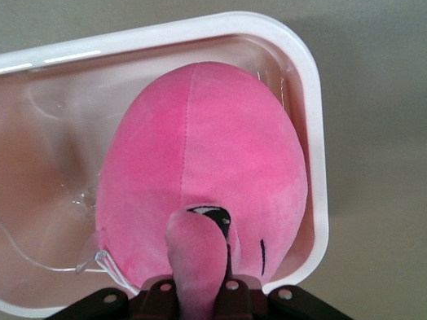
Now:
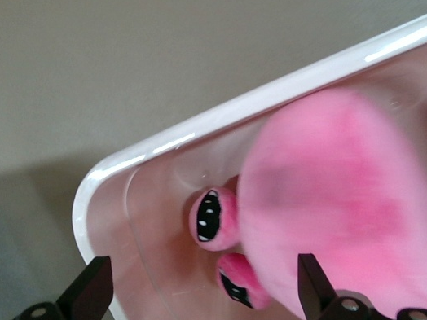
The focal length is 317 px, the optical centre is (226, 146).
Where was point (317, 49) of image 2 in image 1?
[178, 12]
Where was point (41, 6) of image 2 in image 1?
out of view
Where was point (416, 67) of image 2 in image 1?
[253, 51]
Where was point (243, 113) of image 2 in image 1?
[57, 59]
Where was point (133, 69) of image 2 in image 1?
out of view
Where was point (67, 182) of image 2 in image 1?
out of view
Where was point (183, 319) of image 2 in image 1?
[15, 229]
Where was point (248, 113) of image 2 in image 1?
[61, 60]
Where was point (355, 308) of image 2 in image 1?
on the gripper
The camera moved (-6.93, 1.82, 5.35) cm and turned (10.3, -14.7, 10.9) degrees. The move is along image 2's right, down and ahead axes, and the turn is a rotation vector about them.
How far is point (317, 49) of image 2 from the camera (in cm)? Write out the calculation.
Match in image 1: (178, 12)
Lens distortion: small
Corrected for the turn = (178, 12) rotated by (-10.3, 14.7, -10.9) degrees = (242, 79)
Parallax in x = 242 - 317 = -75 px
Pixels from centre = 242 - 226 = 16 px
Depth = (focal length · move right - pixels from centre · move ahead) / parallax = (317 · (-6.93) - 16 · 5.35) / (-75) = (-2196.81 - 85.6) / (-75) = -2282.41 / (-75) = 30.4 cm
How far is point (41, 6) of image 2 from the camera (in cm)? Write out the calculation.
Match in image 1: out of view, so can't triangulate
Depth ≈ 35.1 cm
